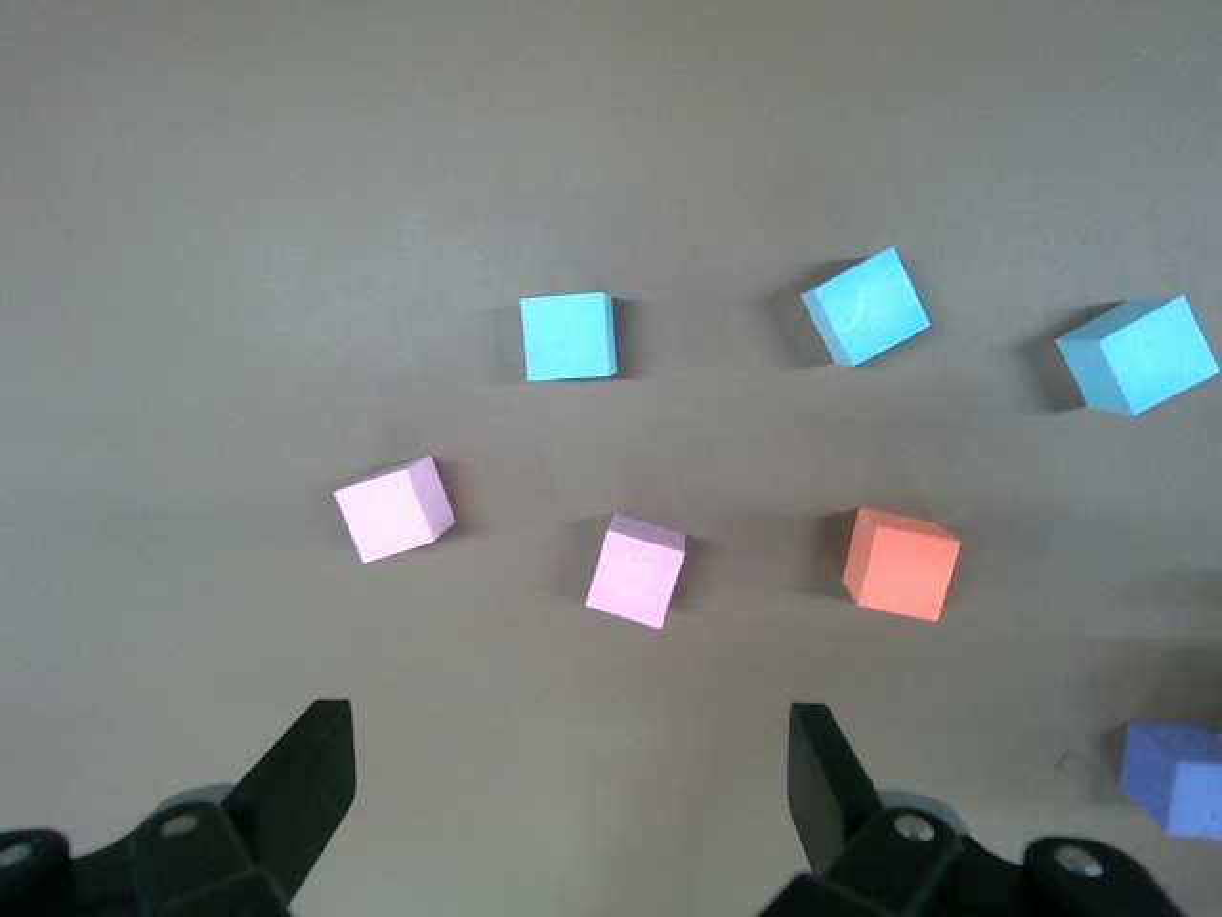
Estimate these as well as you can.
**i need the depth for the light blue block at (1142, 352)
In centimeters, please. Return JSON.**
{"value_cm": 49.5}

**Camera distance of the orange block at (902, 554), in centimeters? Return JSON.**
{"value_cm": 53.3}

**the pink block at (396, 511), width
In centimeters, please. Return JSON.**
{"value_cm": 8.0}

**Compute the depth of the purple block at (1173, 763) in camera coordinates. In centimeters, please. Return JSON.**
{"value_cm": 55.0}

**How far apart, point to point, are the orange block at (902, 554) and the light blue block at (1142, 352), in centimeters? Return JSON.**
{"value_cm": 20.9}

